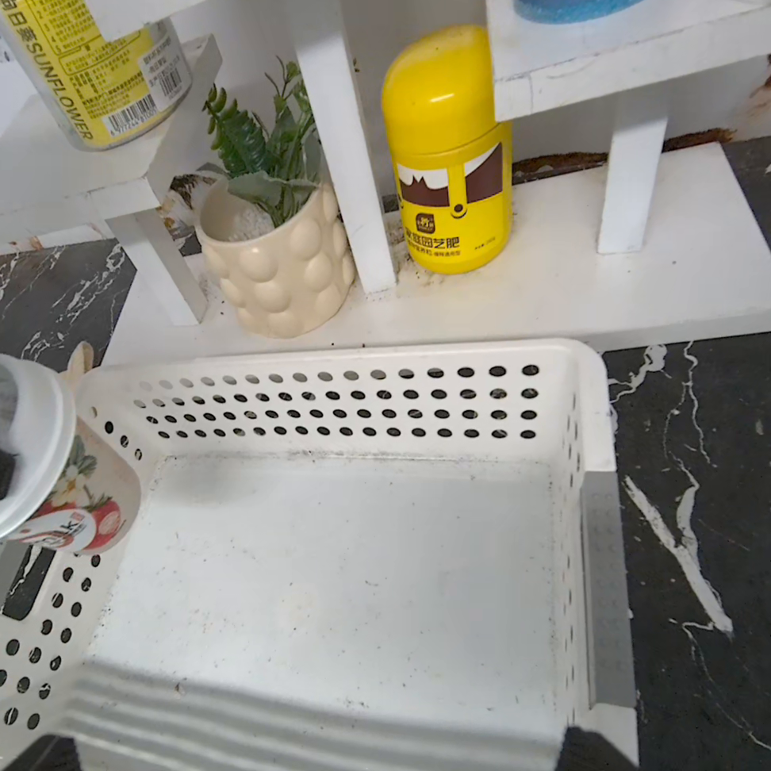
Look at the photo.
To get to the white perforated basket seen at (324, 569) in this view, which way must the yellow bottle slide, left or right?
=> left
Image-space vertical direction of the yellow bottle relative to the white perforated basket seen at (324, 569): up or down?
=> up
Is the width of the yellow bottle shorter than 0.095 metres?
=> yes
